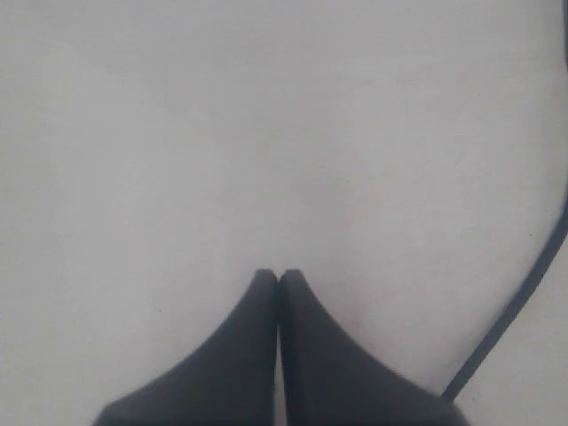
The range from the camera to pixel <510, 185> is 27.7cm.
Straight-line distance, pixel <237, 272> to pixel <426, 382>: 12.5cm.
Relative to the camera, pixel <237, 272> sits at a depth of 27.2cm.
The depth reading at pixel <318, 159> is 29.1cm.
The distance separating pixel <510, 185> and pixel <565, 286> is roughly 6.6cm.
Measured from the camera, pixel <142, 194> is 29.1cm away.
